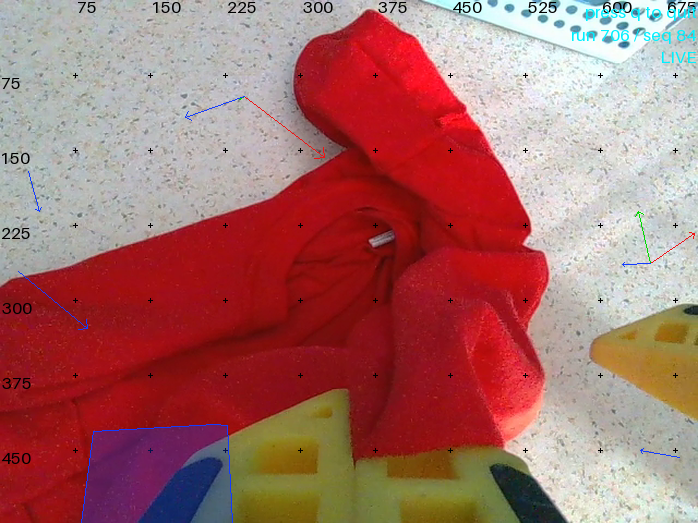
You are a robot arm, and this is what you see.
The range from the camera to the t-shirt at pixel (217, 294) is 24.9 centimetres.
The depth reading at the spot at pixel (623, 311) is 31.7 centimetres.
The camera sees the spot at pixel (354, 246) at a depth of 27.4 centimetres.
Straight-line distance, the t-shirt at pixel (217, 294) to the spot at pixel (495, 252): 16.5 centimetres.
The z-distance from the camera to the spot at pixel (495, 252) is 24.8 centimetres.
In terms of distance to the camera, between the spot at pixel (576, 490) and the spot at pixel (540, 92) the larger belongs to the spot at pixel (540, 92).
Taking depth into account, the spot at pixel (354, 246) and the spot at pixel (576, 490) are 21.9 centimetres apart.
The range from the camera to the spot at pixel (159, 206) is 28.3 centimetres.
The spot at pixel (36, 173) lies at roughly 27.6 centimetres from the camera.
